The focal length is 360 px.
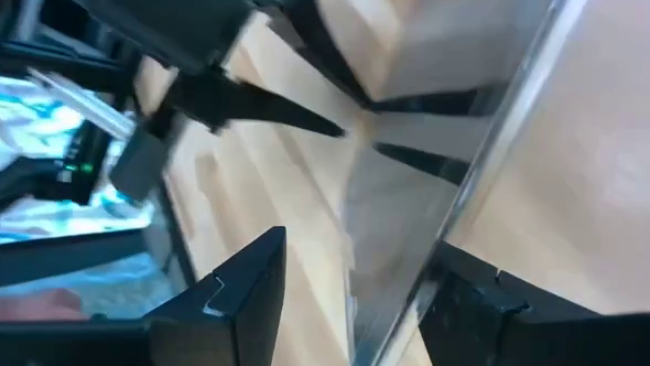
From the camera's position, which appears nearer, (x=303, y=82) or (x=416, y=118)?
(x=416, y=118)

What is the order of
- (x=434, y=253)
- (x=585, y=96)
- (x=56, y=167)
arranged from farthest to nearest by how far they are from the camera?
(x=56, y=167)
(x=585, y=96)
(x=434, y=253)

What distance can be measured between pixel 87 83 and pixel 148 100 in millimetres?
79

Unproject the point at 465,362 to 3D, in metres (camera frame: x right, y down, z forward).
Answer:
(0.028, 0.036, 0.071)

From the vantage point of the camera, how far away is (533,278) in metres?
0.148

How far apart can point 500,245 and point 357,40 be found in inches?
5.23

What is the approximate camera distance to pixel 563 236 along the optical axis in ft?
0.461

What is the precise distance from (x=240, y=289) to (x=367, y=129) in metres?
0.150

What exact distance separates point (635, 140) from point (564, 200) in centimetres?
3.0

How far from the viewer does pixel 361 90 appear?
0.196 meters

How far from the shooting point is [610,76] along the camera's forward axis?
0.427 feet

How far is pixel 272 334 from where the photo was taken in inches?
3.36

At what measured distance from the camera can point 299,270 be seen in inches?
9.57

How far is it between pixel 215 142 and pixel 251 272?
25.8cm

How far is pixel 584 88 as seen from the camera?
0.444 feet

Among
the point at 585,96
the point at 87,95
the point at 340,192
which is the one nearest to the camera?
the point at 585,96

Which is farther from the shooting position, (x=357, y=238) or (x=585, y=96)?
(x=357, y=238)

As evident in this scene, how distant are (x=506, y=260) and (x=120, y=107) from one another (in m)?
0.457

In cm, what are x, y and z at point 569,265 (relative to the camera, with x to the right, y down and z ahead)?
(9.5, 3.2, 13.9)

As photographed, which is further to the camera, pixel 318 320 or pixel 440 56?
pixel 318 320

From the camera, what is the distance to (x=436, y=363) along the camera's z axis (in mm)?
84

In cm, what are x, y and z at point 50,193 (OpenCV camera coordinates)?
(-42.9, 1.6, 54.3)

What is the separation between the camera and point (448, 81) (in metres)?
0.168
